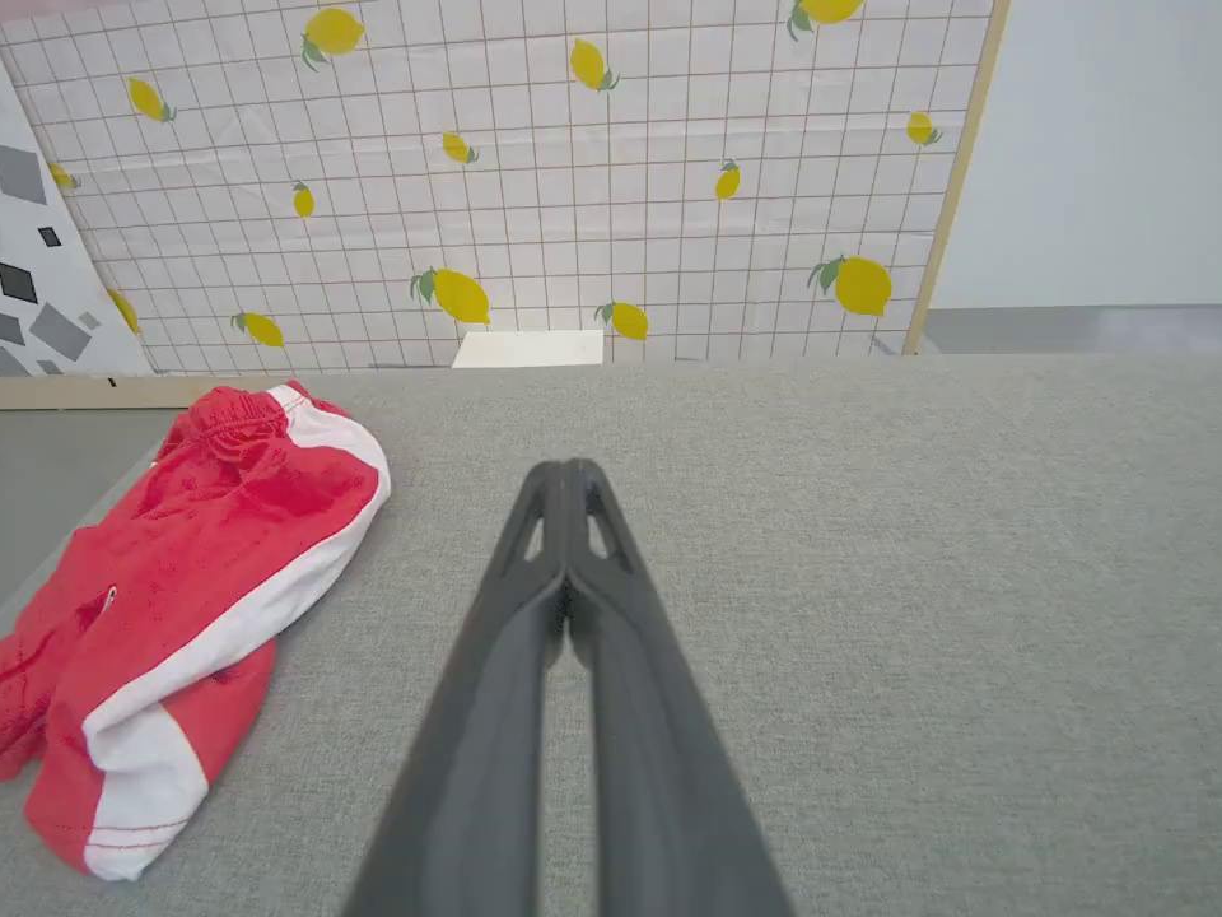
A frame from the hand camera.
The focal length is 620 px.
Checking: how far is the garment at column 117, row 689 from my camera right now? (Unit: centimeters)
Somewhere near 20.9 centimeters.
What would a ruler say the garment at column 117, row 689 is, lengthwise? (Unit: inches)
Estimated 8.4 inches.
